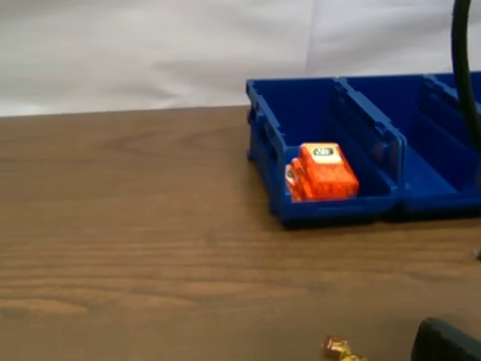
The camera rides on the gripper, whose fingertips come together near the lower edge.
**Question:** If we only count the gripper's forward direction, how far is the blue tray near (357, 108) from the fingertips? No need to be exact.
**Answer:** I'd say 13 inches.

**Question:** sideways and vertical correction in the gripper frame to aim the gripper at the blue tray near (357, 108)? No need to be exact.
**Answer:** Move 5 inches right and 2 inches down.

